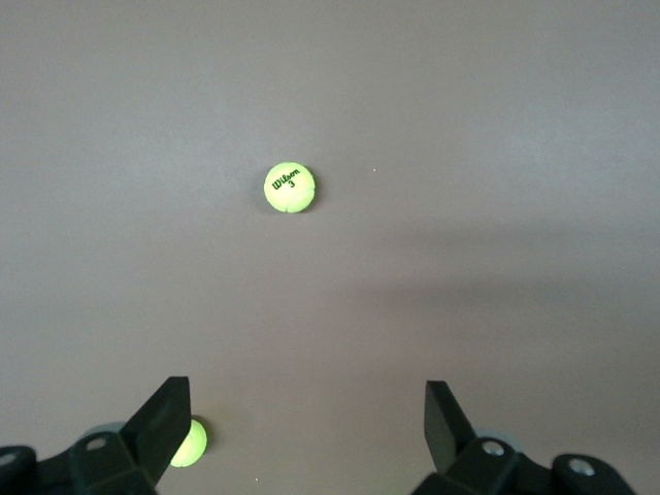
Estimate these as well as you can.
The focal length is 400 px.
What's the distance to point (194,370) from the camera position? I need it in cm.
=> 62.3 cm
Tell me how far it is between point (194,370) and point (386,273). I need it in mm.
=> 335 mm
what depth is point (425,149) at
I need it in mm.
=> 574 mm
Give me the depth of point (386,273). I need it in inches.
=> 23.6 in
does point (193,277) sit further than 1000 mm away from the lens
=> No
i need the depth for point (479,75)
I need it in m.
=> 0.559 m
